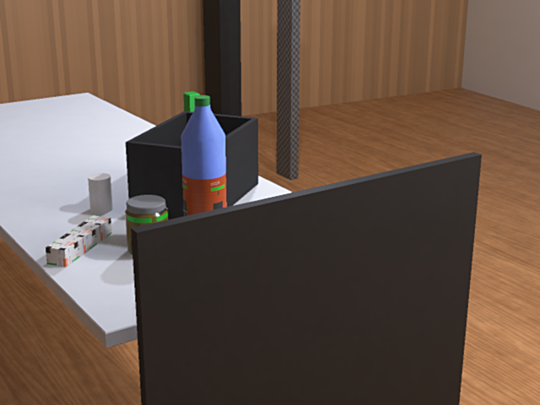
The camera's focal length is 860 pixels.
- farther from viewpoint the bottle at (203, 160) vs the cylinder at (99, 192): The cylinder.
- farther from viewpoint the spot at (412, 386) vs the spot at (494, 103): The spot at (494, 103).
- farther from viewpoint the spot at (26, 159) vs the box at (78, 241): The spot at (26, 159).
- viewer distance to the spot at (180, 186): 1.88 metres.
- the spot at (104, 218) depth estimate: 1.82 metres.
